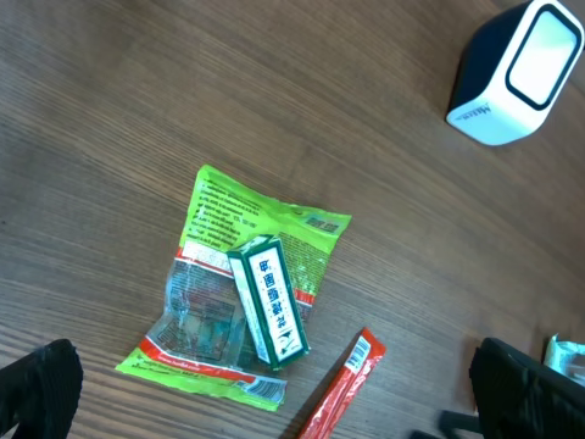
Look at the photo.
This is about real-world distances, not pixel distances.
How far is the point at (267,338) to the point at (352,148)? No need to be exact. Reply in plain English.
Roughly 196 millimeters.
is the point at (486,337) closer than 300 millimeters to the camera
nope
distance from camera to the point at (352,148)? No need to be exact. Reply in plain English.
Depth: 382 millimeters.
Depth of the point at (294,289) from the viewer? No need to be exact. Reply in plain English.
I'd say 326 millimeters.
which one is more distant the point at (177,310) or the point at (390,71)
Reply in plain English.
It's the point at (390,71).
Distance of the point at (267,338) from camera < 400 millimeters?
yep
